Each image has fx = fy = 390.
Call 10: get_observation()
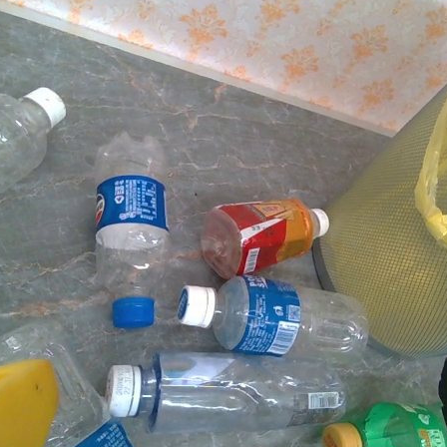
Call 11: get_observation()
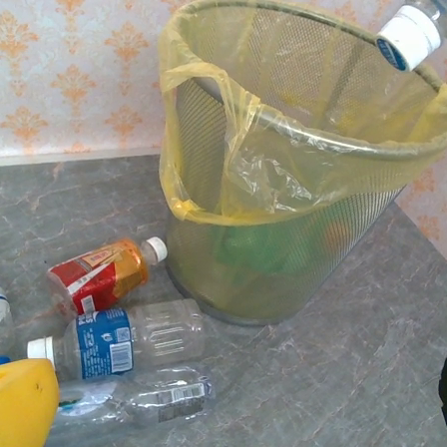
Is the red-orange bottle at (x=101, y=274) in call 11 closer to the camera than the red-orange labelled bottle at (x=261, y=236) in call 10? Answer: Nope.
